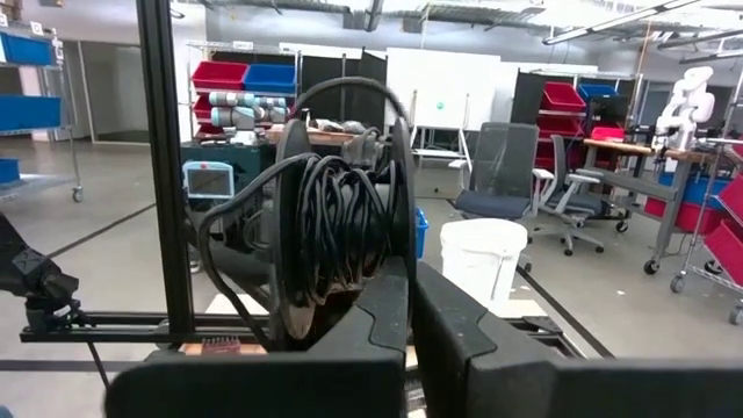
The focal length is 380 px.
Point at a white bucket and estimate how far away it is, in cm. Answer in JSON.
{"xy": [484, 261], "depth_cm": 179.6}
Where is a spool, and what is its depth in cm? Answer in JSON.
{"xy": [338, 209], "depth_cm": 12.5}
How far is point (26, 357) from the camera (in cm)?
163.7
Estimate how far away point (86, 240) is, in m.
2.871
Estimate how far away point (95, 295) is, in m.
2.153
